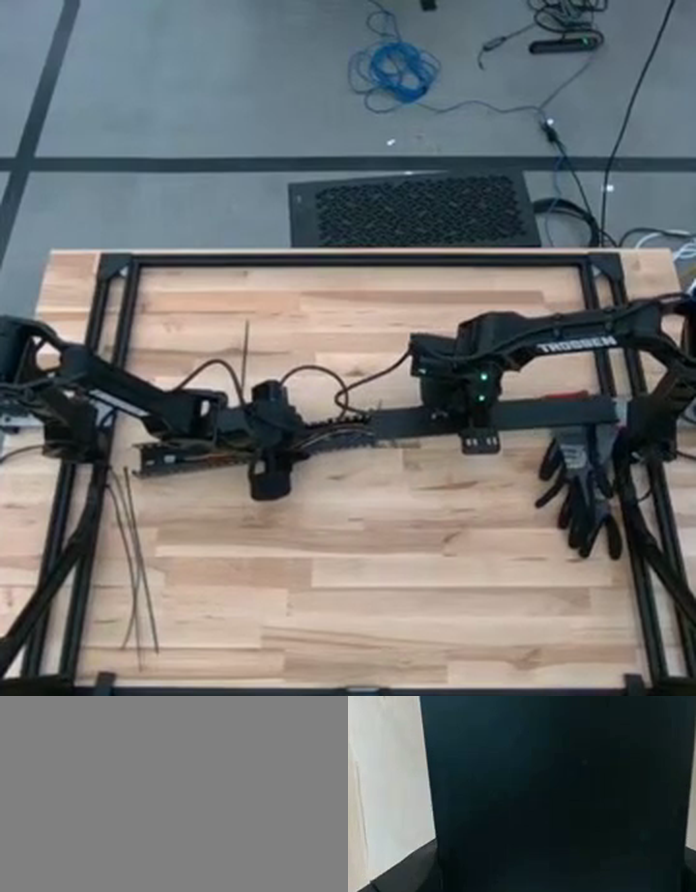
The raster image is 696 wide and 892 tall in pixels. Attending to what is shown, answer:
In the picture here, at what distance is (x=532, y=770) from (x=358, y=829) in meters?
0.11

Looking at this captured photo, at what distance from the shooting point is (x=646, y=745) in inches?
2.84

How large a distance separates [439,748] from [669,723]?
41 millimetres

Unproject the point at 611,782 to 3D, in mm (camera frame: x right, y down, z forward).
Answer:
(16, -2, 74)

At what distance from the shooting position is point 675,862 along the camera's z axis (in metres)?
0.08

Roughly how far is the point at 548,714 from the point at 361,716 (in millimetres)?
94

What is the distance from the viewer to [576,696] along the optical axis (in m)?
0.07

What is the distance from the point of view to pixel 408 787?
148mm

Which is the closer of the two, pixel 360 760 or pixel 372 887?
pixel 372 887

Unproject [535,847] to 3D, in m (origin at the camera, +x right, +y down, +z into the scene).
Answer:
(0.003, 0.010, 0.079)

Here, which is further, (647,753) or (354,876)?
(354,876)

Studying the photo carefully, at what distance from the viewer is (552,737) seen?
2.85 inches

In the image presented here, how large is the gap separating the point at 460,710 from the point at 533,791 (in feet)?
0.07

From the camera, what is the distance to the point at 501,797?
0.251ft

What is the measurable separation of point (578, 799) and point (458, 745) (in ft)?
0.08

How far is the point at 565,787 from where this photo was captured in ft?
0.25

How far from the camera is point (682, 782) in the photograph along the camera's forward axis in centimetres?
7.4

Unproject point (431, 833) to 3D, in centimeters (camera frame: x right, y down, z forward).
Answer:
(-3.4, 1.4, 15.2)

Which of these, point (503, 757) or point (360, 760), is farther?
point (360, 760)

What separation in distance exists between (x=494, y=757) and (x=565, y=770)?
0.01m

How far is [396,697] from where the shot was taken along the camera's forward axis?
13.7 centimetres
